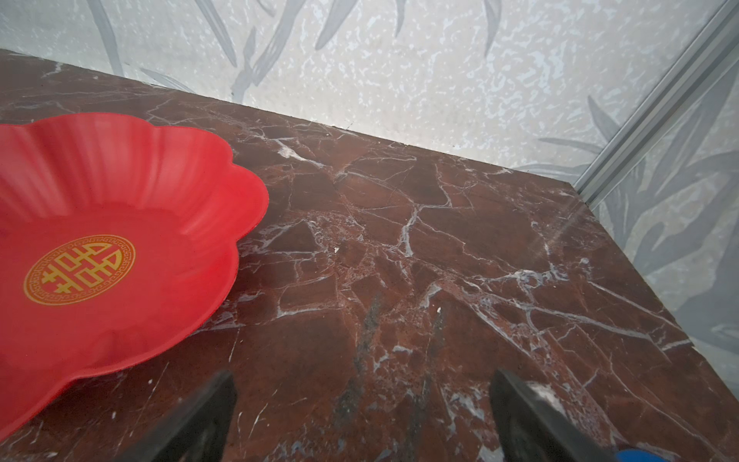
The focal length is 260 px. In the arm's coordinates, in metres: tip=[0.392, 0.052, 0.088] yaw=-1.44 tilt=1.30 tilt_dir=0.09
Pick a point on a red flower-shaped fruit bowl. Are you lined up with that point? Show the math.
Red flower-shaped fruit bowl: pixel (129, 204)
Going straight down, the gripper lands at: (334, 438)
Gap right in the picture ≈ -0.195 m
Gap up in the picture ≈ 0.154 m
Picture right, in the arm's axes = (cos(yaw), sin(yaw)) = (cos(-1.44), sin(-1.44)) = (0.130, -0.991)
Picture up, in the arm's axes = (-sin(yaw), cos(yaw)) = (0.991, 0.130)
Move = gap right × picture right + gap up × picture up = -0.195 × (0.130, -0.991) + 0.154 × (0.991, 0.130) = (0.127, 0.213) m
Goal = tip + move = (0.392, 0.052) + (0.127, 0.213) = (0.519, 0.265) m
Distance to move = √(0.127² + 0.213²) = 0.248 m
Lined up (within 0.02 m)? 0.248 ≥ 0.02, so no
